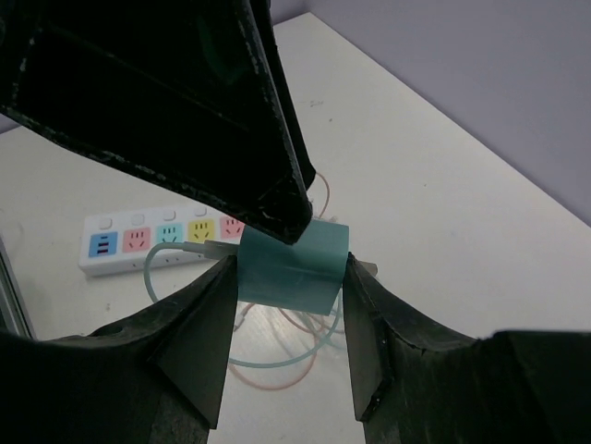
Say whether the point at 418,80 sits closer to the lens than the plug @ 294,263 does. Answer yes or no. no
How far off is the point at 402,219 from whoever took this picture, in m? 0.530 metres
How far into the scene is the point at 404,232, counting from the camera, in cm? 51.8 centimetres
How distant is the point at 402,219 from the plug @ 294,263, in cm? 41.9 centimetres
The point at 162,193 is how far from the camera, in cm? 54.3 centimetres
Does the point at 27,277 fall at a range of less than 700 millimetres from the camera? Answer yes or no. yes
